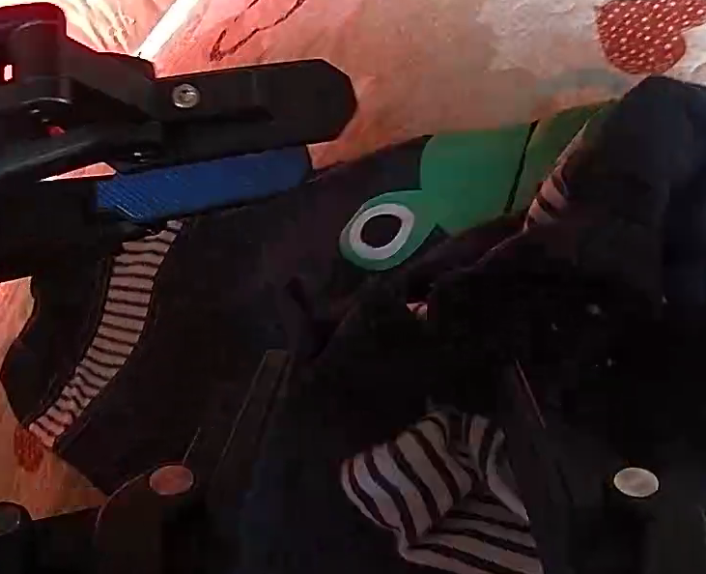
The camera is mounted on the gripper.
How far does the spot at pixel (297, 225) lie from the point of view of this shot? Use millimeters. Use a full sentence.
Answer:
The distance between the lens and the spot at pixel (297, 225) is 229 millimeters.
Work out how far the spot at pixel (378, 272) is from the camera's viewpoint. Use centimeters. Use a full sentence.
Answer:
Measured from the camera, the spot at pixel (378, 272) is 19.8 centimeters away.
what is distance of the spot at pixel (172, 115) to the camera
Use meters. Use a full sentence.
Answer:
The estimated depth of the spot at pixel (172, 115) from the camera is 0.108 meters.
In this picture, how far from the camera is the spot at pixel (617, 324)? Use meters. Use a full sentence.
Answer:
In camera coordinates, the spot at pixel (617, 324) has a depth of 0.121 meters.
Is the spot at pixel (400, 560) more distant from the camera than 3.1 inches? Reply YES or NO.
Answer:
YES
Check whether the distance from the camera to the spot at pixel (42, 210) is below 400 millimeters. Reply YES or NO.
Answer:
YES
